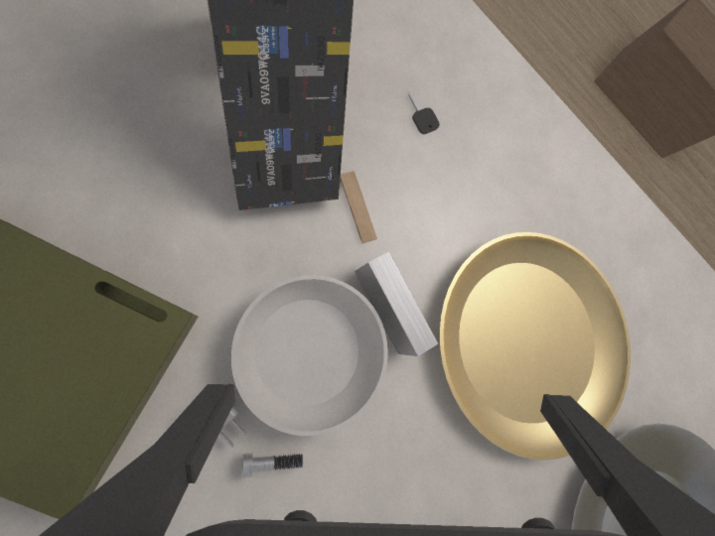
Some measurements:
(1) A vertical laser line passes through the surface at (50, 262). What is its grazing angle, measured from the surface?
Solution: 90°
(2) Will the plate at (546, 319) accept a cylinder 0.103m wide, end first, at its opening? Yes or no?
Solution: yes
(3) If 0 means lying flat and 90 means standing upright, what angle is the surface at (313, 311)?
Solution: 0°
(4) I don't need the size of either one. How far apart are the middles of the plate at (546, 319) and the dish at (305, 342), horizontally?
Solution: 0.242m
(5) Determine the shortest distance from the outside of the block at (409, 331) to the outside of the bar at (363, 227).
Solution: 0.021m
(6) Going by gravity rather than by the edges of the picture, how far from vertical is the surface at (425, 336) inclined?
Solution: 90°
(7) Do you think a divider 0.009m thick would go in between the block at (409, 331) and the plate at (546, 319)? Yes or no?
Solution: yes
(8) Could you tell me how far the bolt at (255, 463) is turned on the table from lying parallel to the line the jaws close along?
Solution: 2°
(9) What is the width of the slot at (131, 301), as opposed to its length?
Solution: 0.010m
